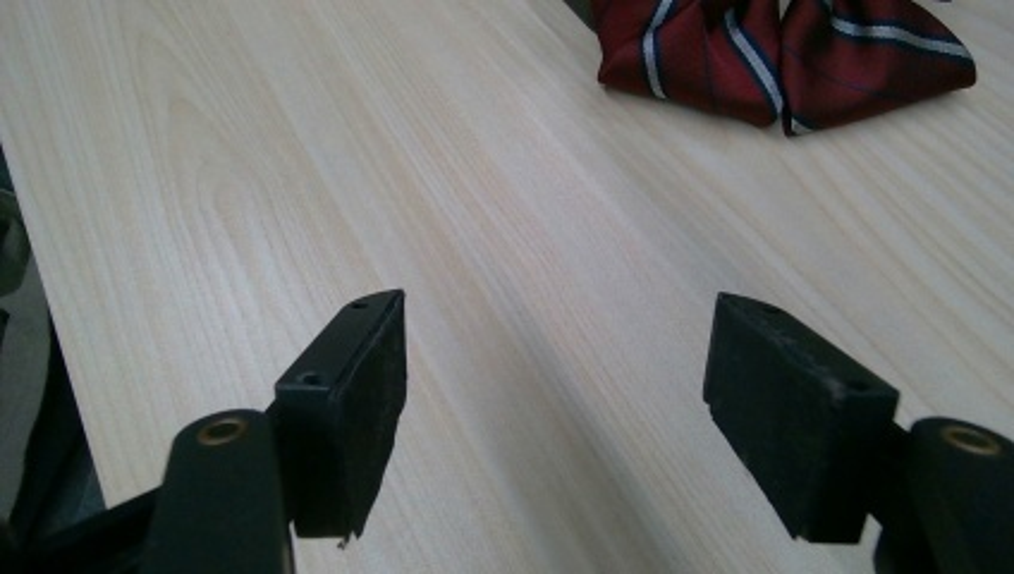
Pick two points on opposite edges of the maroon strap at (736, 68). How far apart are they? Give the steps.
Physical size ≈ 12.7 cm
Opposite edges: (601, 68), (974, 68)
Size in the image = 974 − 601 = 373 px
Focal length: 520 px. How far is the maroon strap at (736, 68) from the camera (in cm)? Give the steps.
Distance = focal length × physical size ÷ size in the image = 520 × 12.7 ÷ 373 = 17.7 cm
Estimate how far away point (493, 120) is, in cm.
19.9
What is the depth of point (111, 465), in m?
0.165
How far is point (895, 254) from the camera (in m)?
0.172
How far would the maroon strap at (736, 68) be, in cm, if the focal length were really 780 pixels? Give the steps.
Distance = focal length × physical size ÷ size in the image = 780 × 12.7 ÷ 373 = 26.6 cm
